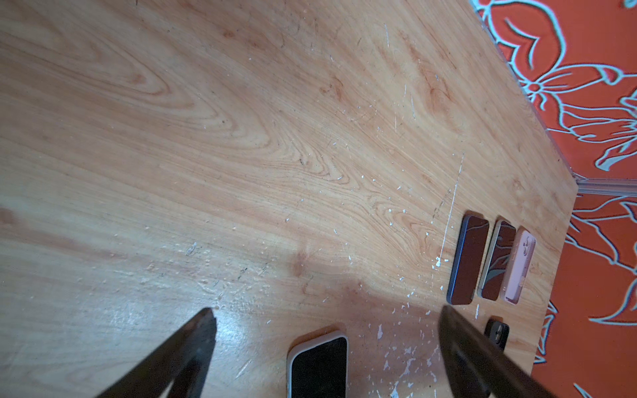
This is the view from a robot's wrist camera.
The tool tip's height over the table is 5.5in.
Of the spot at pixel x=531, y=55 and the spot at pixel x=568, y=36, the spot at pixel x=531, y=55 is lower.
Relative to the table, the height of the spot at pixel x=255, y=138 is 0.0in.
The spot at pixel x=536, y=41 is 1.3in above the table.
